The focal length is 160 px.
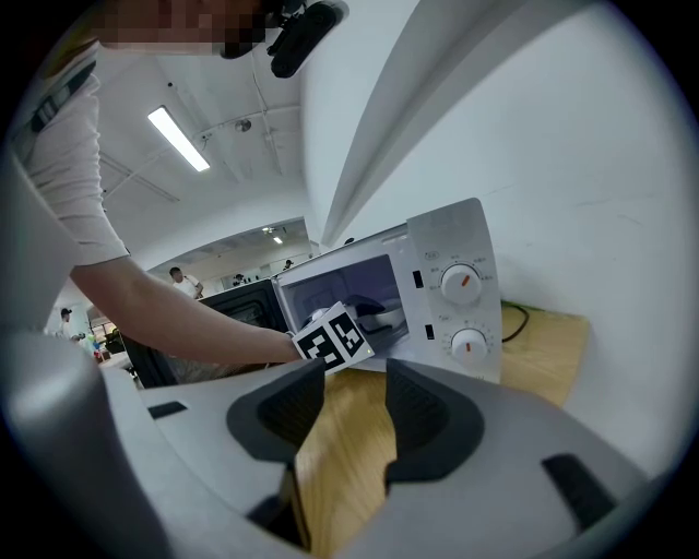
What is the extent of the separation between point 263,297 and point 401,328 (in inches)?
13.00

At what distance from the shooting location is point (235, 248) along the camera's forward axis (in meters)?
4.22

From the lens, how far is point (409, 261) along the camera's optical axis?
0.21m

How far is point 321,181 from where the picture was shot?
151.3cm

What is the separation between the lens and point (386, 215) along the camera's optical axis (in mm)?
903

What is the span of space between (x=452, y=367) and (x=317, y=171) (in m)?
1.96

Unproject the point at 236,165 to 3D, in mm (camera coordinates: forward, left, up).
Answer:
(2315, 2120, 2101)

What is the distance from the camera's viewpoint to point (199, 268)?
394.9cm

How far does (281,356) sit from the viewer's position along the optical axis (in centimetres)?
22.8

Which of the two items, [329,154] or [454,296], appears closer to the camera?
[454,296]

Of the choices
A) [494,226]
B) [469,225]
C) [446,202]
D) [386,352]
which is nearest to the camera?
[469,225]

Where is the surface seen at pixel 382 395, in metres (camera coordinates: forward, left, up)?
(0.247, -0.054, -0.200)

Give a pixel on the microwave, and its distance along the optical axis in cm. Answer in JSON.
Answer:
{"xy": [453, 285], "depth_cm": 14.6}

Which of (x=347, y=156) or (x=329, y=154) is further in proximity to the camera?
(x=329, y=154)

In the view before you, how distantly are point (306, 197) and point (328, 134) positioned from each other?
247.1 centimetres

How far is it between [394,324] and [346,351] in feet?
0.62

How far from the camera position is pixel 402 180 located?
2.184 ft

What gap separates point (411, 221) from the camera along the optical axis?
169mm
